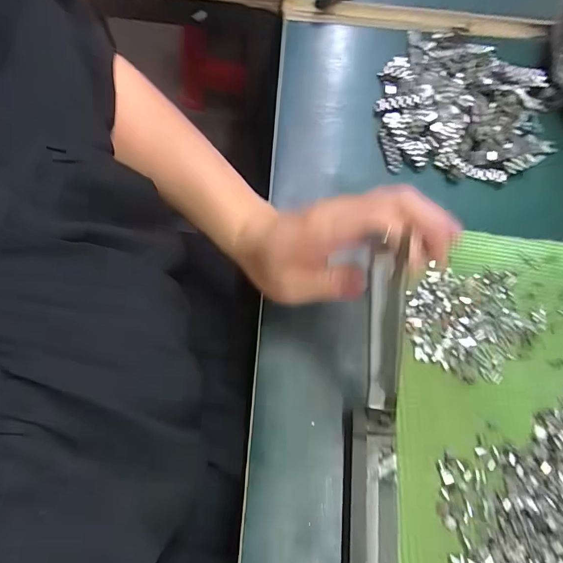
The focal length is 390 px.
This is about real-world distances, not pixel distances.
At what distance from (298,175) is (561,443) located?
12.02 inches

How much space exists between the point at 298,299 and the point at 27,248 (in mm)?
143

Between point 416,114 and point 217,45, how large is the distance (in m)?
0.32

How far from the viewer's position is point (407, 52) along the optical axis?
0.42 meters

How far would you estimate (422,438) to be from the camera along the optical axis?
288 millimetres

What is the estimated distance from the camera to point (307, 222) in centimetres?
23.0

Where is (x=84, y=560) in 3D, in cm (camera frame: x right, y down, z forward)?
(-7.2, 10.2, 13.9)

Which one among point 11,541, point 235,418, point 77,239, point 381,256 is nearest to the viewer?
point 11,541

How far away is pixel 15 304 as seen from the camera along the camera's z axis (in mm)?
160

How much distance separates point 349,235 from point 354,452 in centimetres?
15.8

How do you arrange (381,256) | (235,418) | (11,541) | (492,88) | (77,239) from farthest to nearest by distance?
(492,88), (235,418), (381,256), (77,239), (11,541)

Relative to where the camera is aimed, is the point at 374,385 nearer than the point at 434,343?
Yes

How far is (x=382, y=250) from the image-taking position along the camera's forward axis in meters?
0.20

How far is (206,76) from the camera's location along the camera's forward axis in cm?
59.2

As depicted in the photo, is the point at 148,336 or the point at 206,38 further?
the point at 206,38

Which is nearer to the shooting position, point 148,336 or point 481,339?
point 148,336

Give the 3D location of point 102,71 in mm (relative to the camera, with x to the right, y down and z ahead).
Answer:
(-119, -138, 262)

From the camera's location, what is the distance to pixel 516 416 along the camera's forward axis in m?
0.29

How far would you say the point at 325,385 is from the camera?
0.970 ft

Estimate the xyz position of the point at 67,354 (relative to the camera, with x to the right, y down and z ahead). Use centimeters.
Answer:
(-9.1, 3.2, 16.4)

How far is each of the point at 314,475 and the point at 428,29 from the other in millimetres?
470

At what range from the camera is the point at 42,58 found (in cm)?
21.8

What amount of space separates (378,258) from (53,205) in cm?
16.0
